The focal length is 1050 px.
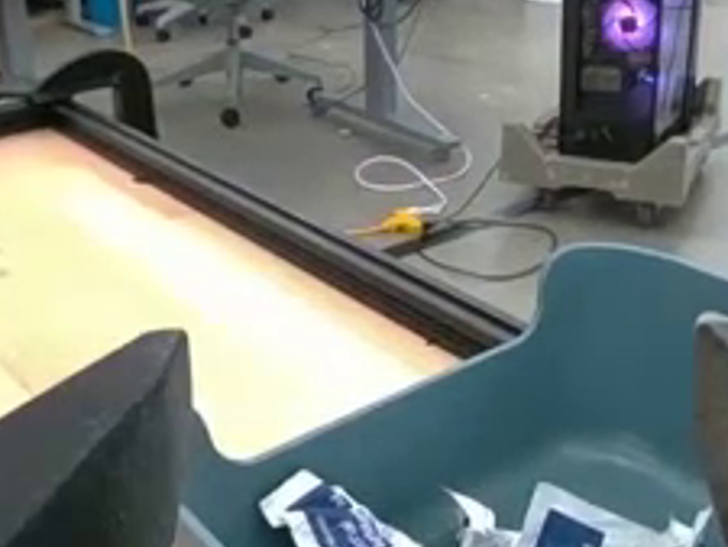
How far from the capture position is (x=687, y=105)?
2.963 m

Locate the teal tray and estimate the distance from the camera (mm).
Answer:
(658, 331), 372 mm

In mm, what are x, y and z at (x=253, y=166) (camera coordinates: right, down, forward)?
(-349, -343, 3275)

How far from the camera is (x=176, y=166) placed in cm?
66.8

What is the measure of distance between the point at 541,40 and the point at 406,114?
1.357 m

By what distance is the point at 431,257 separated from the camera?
104.24 inches

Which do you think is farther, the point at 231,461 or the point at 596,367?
the point at 596,367

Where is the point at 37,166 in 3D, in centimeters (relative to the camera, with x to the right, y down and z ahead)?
(-22.8, -7.5, 71.6)

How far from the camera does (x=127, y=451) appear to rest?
8.4 centimetres

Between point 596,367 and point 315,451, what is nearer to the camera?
point 315,451

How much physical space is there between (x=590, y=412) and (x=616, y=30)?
2.417 m

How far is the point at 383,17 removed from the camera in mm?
3404

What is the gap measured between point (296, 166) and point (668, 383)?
9.612 ft

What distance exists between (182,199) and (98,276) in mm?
112

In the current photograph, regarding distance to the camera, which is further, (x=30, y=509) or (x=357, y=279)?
(x=357, y=279)

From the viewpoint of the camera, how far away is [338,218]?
113.61 inches

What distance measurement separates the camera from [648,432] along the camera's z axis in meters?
0.384

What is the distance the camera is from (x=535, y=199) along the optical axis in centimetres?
296.0
